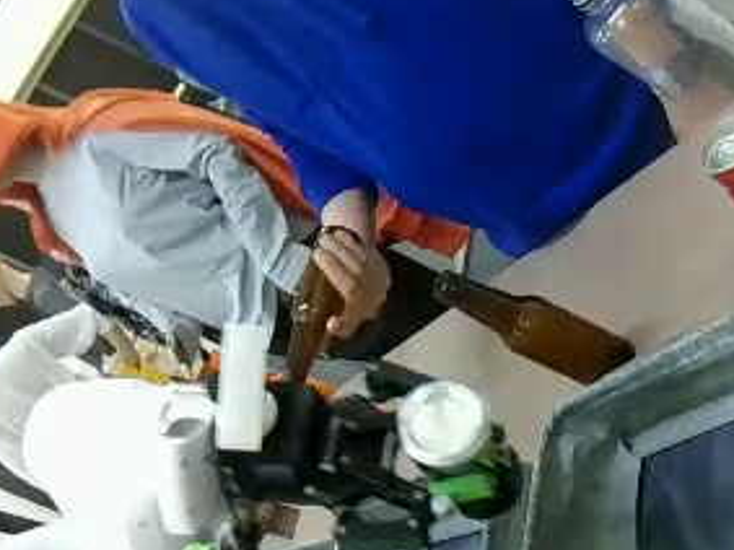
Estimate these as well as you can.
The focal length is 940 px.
* **camera-nearest of the point at [675, 162] and the point at [73, 255]:** The point at [675, 162]
* **camera-nearest of the point at [613, 486] and the point at [234, 195]:** The point at [613, 486]
* **camera-nearest of the point at [343, 411] and the point at [574, 385]:** The point at [343, 411]
* **the point at [649, 53] depth:** 688 mm
